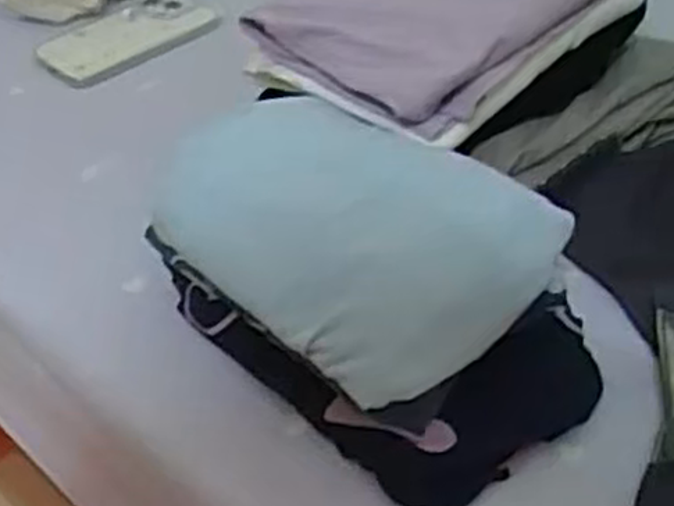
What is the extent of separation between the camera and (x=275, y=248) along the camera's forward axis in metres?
0.515

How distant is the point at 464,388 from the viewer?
1.650 feet

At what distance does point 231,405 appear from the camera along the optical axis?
55.1cm

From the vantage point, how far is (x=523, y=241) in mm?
486

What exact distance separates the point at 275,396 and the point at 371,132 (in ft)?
0.506

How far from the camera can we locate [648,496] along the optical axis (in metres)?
0.460

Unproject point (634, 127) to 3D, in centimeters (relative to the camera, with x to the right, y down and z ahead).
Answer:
(19.0, -8.0, 63.9)

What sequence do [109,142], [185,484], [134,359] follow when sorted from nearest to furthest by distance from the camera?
[185,484] < [134,359] < [109,142]

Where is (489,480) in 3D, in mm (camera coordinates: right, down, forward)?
(76, 113, 488)

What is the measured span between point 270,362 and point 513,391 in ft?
0.432

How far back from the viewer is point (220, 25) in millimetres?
814

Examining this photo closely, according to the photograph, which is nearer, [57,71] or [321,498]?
[321,498]

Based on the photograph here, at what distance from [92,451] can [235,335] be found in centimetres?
14.1

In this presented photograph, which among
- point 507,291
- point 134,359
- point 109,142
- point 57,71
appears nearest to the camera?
point 507,291

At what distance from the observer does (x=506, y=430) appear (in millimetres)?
501

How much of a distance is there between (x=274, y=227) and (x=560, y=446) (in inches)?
7.34

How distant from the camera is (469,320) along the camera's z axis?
0.470 meters

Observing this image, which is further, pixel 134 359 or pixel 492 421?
pixel 134 359

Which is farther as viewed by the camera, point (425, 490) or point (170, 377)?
point (170, 377)

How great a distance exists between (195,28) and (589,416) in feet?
1.572

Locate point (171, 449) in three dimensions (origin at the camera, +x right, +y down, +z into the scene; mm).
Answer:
(-93, 111, 548)

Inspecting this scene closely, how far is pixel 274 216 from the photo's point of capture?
52.6 centimetres

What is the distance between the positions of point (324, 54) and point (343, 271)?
0.166 m
